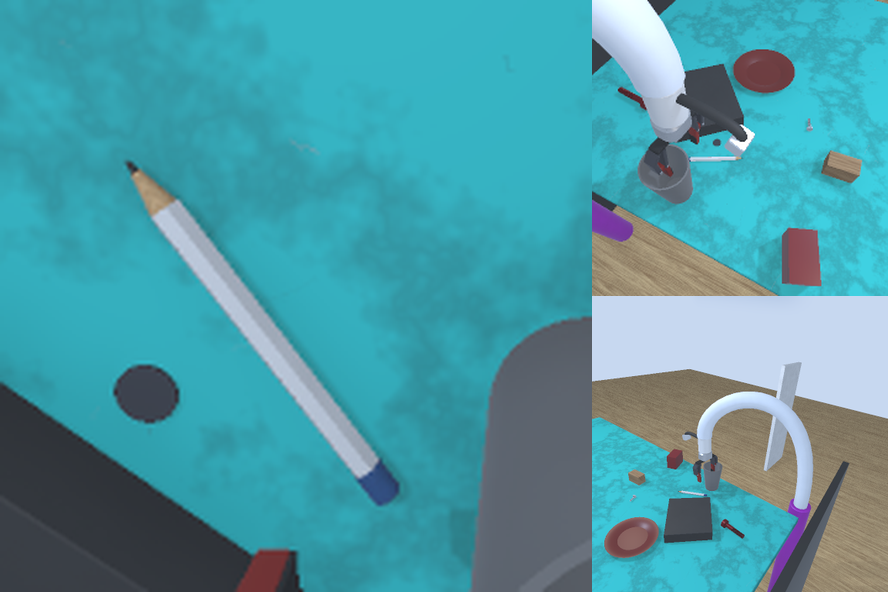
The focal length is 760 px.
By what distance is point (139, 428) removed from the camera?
256 millimetres

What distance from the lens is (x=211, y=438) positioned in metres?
0.253

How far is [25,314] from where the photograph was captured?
24.8 centimetres

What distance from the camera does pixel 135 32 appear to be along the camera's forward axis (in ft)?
0.702
